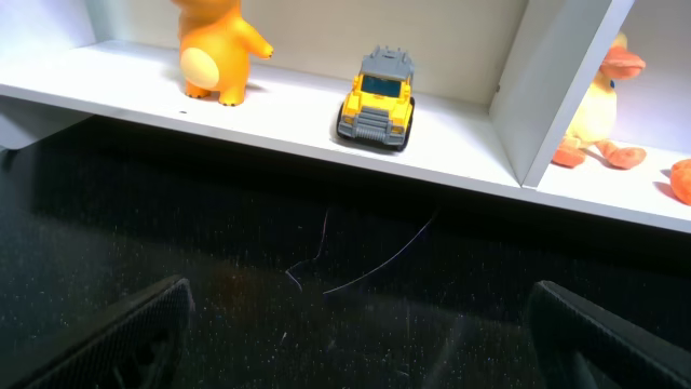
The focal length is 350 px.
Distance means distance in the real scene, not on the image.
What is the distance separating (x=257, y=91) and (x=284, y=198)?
4.81 inches

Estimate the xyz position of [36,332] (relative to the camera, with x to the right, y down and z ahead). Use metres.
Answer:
(-0.205, 0.093, 0.235)

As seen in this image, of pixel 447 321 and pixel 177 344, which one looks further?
pixel 447 321

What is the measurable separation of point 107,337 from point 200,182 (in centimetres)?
35.5

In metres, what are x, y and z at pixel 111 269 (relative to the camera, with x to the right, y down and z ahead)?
(-0.186, 0.061, 0.286)

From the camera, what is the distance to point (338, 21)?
41.8cm

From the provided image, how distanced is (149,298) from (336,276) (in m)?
0.234

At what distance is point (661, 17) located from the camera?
1.096 ft

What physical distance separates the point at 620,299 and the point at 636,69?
0.683ft

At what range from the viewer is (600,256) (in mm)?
375

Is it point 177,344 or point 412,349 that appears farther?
point 412,349

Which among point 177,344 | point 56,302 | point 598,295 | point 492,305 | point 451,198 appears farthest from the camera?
point 451,198

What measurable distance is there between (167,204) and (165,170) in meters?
0.069

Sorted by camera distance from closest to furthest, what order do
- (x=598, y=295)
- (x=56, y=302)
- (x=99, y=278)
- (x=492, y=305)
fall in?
(x=56, y=302)
(x=99, y=278)
(x=492, y=305)
(x=598, y=295)

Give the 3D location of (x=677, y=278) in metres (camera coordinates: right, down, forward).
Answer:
(0.350, 0.085, 0.358)

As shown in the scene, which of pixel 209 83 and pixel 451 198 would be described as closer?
pixel 209 83

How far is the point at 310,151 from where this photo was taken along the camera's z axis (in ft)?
0.989

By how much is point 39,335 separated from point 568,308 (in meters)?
0.304

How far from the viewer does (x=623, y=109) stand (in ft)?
1.239

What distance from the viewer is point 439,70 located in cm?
42.4

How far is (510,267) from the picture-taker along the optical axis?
346 millimetres

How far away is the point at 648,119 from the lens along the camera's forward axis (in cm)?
38.0

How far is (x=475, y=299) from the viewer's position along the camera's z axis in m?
0.306
